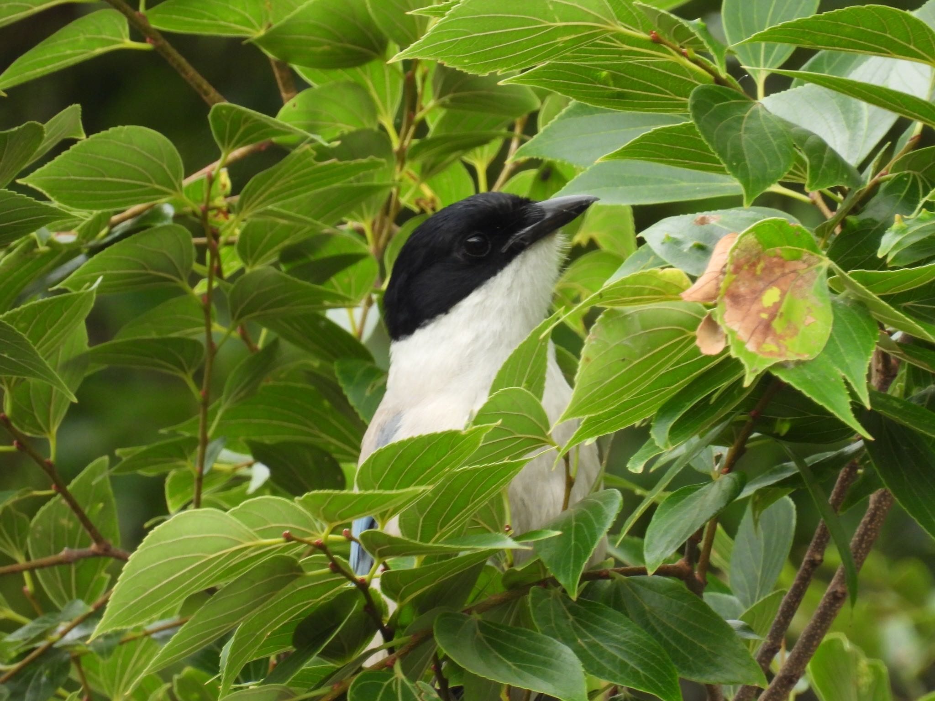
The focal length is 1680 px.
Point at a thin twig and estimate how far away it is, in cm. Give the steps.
Location: (208, 348)
Edge pixels: (200, 505), (211, 172)
Size in pixels = sqrt((211 - 200)**2 + (505 - 172)**2) = 333 px
Physical size ~ 9.3 cm
Distance from the camera = focal length * physical size / size in pixels = 1680 * 9.3 / 333 = 46.9 cm
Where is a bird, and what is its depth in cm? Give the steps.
Location: (474, 337)
Edge pixels: (365, 573), (491, 191)
Size in pixels = sqrt((491 - 365)**2 + (573 - 191)**2) = 402 px
Physical size ~ 12.8 cm
Distance from the camera = focal length * physical size / size in pixels = 1680 * 12.8 / 402 = 53.5 cm
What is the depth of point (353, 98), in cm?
49.1
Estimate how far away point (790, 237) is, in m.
0.32
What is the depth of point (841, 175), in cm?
35.6
